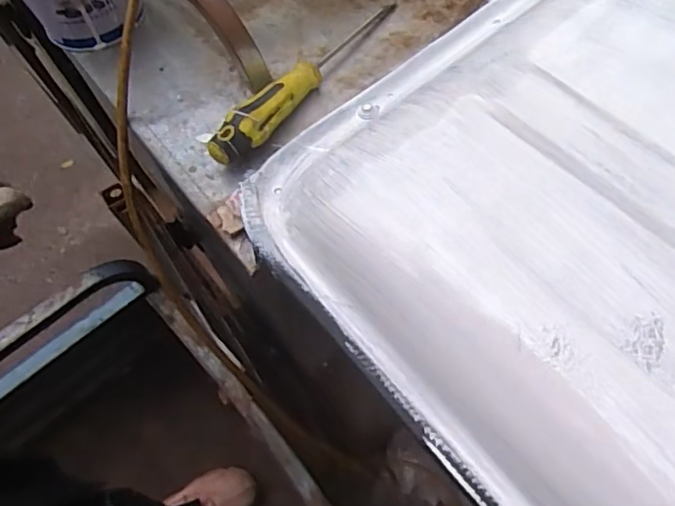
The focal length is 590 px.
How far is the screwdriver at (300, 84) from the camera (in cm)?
48.5
